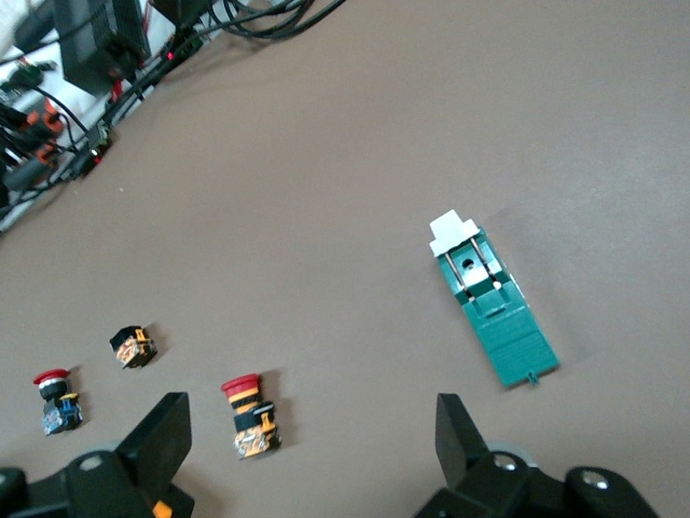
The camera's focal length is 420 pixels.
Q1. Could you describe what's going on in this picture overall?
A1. A few small plastic and electrical-looking parts are spread out on a plain brownish-grey surface, with black gripper fingers showing along the bottom edge. A tangle of black cables and electronic equipment fills the top left corner.

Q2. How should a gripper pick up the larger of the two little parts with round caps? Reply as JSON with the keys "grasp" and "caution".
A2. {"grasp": "close the fingers gently on opposite sides of the body", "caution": "avoid pressing or pulling on the round cap"}

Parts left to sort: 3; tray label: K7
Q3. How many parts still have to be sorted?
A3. 3 parts

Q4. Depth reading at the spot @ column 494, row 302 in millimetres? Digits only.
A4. 313

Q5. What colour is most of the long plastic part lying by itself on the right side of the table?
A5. It is mostly teal green, with a white piece at one end.

